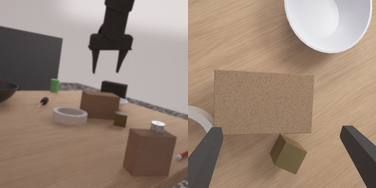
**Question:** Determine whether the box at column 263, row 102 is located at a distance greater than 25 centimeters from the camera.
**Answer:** No.

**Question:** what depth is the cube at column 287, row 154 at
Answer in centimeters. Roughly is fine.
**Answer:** 20 centimeters.

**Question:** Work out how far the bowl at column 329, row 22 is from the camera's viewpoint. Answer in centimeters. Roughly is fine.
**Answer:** 24 centimeters.

